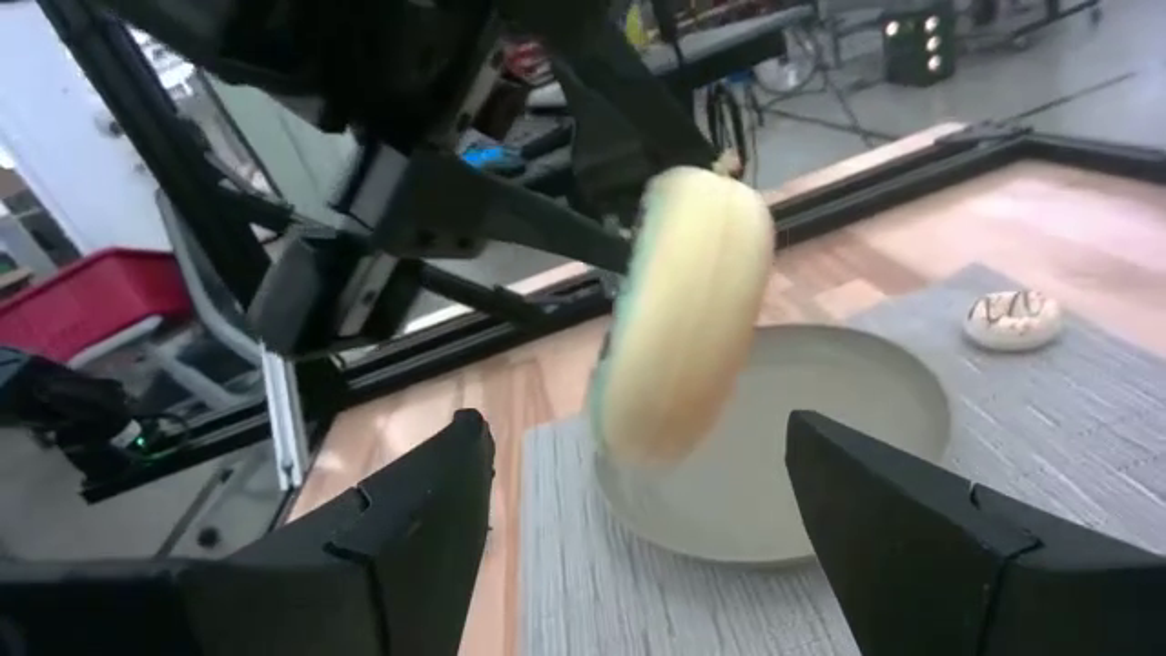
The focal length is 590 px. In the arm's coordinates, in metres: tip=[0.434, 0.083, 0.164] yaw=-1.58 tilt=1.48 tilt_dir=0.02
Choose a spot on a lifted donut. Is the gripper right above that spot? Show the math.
Lifted donut: pixel (678, 312)
Where the gripper would land: below the image
Gap right in the image ≈ 0.013 m
Gap up in the image ≈ 0.018 m
Image right, in the arm's axes = (cos(yaw), sin(yaw)) = (cos(-1.58), sin(-1.58)) = (-0.009, -1.000)
Image up, in the arm's axes = (-sin(yaw), cos(yaw)) = (1.000, -0.009)
Move = gap right × image right + gap up × image up = 0.013 × (-0.009, -1.000) + 0.018 × (1.000, -0.009) = (0.018, -0.013) m
Goal = tip + move = (0.434, 0.083) + (0.018, -0.013) = (0.452, 0.070) m
Distance to move = √(0.018² + (-0.013)²) = 0.022 m
Lined up (within 0.02 m)? 0.022 ≥ 0.02, so no
